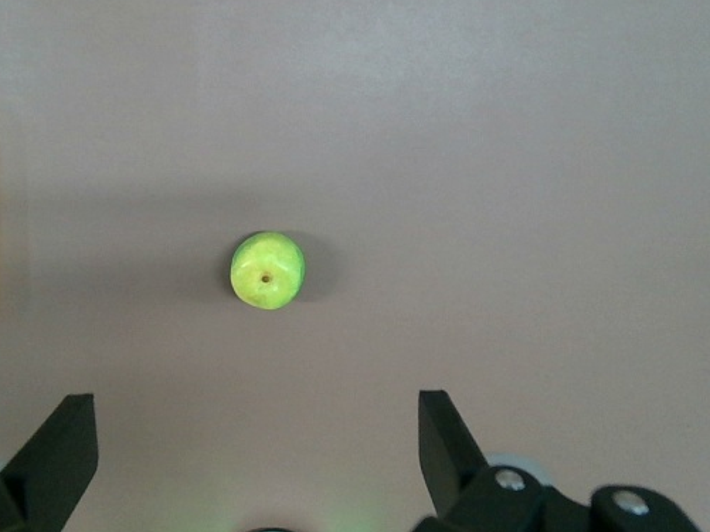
Q: What's the spacing between the jaw tips and the apple near x=267, y=271? Round it.
A: ~16 inches.
